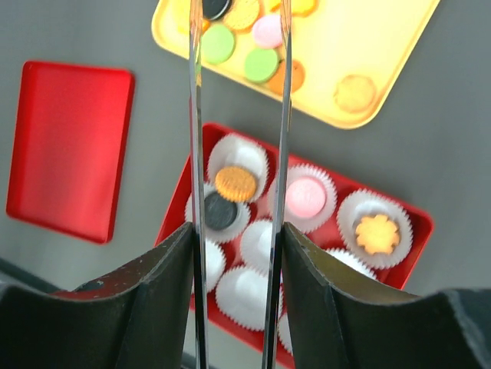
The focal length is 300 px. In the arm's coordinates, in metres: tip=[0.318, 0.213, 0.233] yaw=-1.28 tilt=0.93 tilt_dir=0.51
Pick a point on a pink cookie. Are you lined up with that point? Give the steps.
Pink cookie: at (266, 28)
Going straight down, the gripper lands at: (289, 210)
Error right in the picture ~ -0.026 m
Error up in the picture ~ 0.210 m
Picture right, in the arm's axes = (cos(yaw), sin(yaw)) = (cos(-1.28), sin(-1.28)) = (0.287, -0.958)
Picture up, in the arm's axes = (-sin(yaw), cos(yaw)) = (0.958, 0.287)
Move = error right * picture right + error up * picture up = -0.026 * (0.287, -0.958) + 0.210 * (0.958, 0.287) = (0.194, 0.085) m
New position = tip + move = (0.318, 0.213) + (0.194, 0.085) = (0.512, 0.298) m
Length of the move = sqrt(0.194**2 + 0.085**2) = 0.212 m
Lined up (within 0.02 m)? 0.212 >= 0.02, so no
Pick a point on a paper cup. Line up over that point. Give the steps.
Paper cup: at (364, 203)
Going straight down, the gripper lands at: (289, 210)
Error right in the picture ~ 0.080 m
Error up in the picture ~ 0.009 m
Picture right, in the arm's axes = (cos(yaw), sin(yaw)) = (cos(-1.28), sin(-1.28)) = (0.287, -0.958)
Picture up, in the arm's axes = (-sin(yaw), cos(yaw)) = (0.958, 0.287)
Move = error right * picture right + error up * picture up = 0.080 * (0.287, -0.958) + 0.009 * (0.958, 0.287) = (0.032, -0.074) m
New position = tip + move = (0.318, 0.213) + (0.032, -0.074) = (0.350, 0.139) m
Length of the move = sqrt(0.032**2 + (-0.074)**2) = 0.081 m
Lined up already (within 0.02 m)? 0.081 >= 0.02, so no
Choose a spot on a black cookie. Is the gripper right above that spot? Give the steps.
Black cookie: at (220, 211)
Going straight down, the gripper lands at: (289, 210)
Error right in the picture ~ -0.083 m
Error up in the picture ~ -0.003 m
Picture right, in the arm's axes = (cos(yaw), sin(yaw)) = (cos(-1.28), sin(-1.28)) = (0.287, -0.958)
Picture up, in the arm's axes = (-sin(yaw), cos(yaw)) = (0.958, 0.287)
Move = error right * picture right + error up * picture up = -0.083 * (0.287, -0.958) + (-0.003) * (0.958, 0.287) = (-0.027, 0.079) m
New position = tip + move = (0.318, 0.213) + (-0.027, 0.079) = (0.291, 0.292) m
Length of the move = sqrt((-0.027)**2 + 0.079**2) = 0.083 m
Lined up (within 0.02 m)? 0.083 >= 0.02, so no
